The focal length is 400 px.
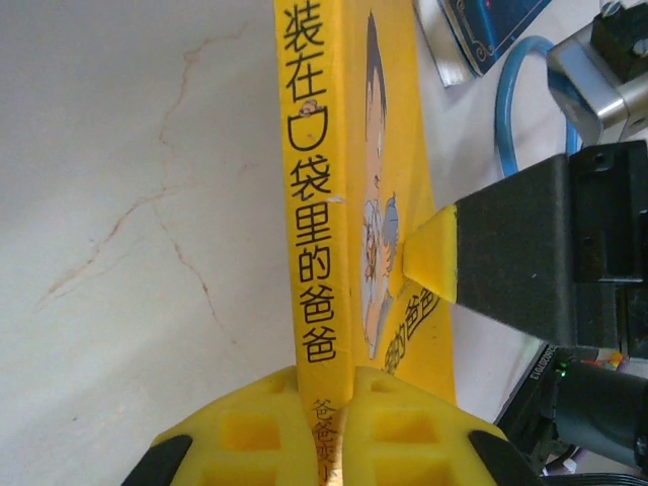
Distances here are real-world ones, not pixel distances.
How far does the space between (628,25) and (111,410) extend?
21.6cm

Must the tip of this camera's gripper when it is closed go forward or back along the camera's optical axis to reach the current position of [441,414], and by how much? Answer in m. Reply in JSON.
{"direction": "back", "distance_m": 0.025}

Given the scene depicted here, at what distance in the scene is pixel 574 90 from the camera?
15.6 cm

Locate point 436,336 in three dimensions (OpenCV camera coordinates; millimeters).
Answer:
(55, 46, 194)

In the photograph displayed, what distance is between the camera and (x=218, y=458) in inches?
2.32

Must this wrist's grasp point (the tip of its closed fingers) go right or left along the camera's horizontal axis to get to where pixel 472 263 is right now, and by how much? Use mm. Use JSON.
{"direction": "right", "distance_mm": 48}

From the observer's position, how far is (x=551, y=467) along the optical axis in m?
0.320

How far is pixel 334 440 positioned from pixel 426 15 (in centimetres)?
19.9

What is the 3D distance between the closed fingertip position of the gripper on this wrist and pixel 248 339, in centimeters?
6.1

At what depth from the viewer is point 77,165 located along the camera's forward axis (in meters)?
0.109

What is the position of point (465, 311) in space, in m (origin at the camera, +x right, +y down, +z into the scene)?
(0.086, 0.042, 0.242)

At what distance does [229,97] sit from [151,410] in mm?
106

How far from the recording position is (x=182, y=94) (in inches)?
4.98

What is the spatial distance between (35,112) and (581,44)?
0.186 m

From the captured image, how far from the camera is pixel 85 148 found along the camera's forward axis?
110mm

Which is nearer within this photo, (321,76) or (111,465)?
(321,76)

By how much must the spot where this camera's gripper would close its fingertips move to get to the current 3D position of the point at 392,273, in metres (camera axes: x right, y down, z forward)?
(0.023, -0.023, 0.054)

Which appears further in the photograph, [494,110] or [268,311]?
[494,110]

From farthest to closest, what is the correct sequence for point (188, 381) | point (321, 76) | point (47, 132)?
point (188, 381) → point (47, 132) → point (321, 76)

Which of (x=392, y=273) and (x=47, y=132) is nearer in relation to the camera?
(x=47, y=132)

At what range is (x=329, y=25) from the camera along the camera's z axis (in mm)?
63

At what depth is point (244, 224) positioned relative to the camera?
0.468 ft

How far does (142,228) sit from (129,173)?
0.055ft

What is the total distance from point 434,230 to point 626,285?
2.35 inches

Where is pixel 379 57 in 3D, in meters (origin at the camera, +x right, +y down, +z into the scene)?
(0.017, -0.058, 0.124)

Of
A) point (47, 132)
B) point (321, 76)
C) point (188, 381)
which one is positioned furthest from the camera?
point (188, 381)

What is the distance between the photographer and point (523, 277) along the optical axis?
12.1cm
